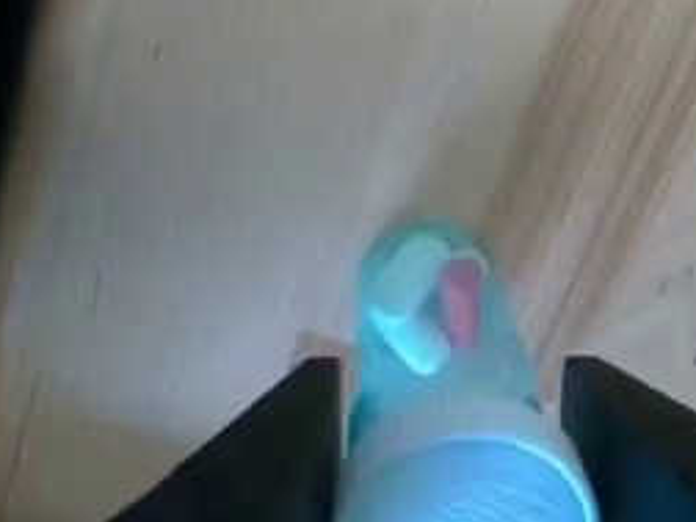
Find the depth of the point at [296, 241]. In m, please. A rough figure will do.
about 0.15 m
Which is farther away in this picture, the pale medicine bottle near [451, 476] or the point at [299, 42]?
the point at [299, 42]
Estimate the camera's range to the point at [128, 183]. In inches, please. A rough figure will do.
about 6 in
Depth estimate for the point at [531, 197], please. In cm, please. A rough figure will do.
about 14 cm
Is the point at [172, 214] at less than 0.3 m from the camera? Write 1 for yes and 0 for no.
1
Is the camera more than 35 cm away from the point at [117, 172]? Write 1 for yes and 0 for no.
0
